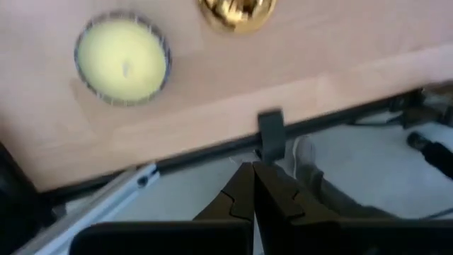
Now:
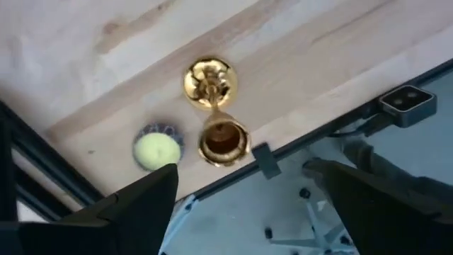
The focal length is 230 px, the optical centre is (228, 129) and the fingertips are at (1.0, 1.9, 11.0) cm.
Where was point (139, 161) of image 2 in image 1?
[83, 73]
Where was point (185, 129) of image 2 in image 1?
[177, 51]
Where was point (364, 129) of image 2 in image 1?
[398, 123]
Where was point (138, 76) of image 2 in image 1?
out of view
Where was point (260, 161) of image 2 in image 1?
[266, 134]
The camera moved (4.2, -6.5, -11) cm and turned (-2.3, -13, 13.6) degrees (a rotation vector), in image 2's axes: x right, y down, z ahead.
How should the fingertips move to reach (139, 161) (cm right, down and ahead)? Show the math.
In image 1: (83, 73)
Lens distortion: small
Without the rotation = (83, 73) rotated by (2.3, 13, -13.6) degrees = (138, 96)
Shift in y = 96 - 161 = -65 px
Pixels from centre = 96 - 129 = -33 px
Depth = (focal length * move down - pixels from centre * move ahead) / shift = (230 * (-6.5) - (-33) * (-11)) / (-65) = (-1495 - 363) / (-65) = -1858 / (-65) = 28.6 cm
Right of the camera: about -11.2 cm
Down from the camera: about 3.9 cm
Offset = (right, down, depth) - fingertips = (-11.2, 3.9, 28.6) - (1.0, 1.9, 11.0) = (-12.2, 2.0, 17.6) cm
Between the fingers? no
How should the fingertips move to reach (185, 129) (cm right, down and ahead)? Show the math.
In image 1: (177, 51)
Lens distortion: small
Without the rotation = (177, 51) rotated by (2.3, 13, -13.6) degrees = (212, 51)
Shift in y = 51 - 129 = -78 px
Pixels from centre = 51 - 129 = -78 px
Depth = (focal length * move down - pixels from centre * move ahead) / shift = (230 * (-6.5) - (-78) * (-11)) / (-78) = (-1495 - 858) / (-78) = -2353 / (-78) = 30.2 cm
Right of the camera = (x - centre x) * depth / focal length = (185 - 228) * 30.2 / 230 = -5.6 cm
Down from the camera = (y - centre y) * depth / focal length = (129 - 129) * 30.2 / 230 = 0.0 cm
Offset = (right, down, depth) - fingertips = (-5.6, 0.0, 30.2) - (1.0, 1.9, 11.0) = (-6.6, -1.9, 19.2) cm
Between the fingers? no
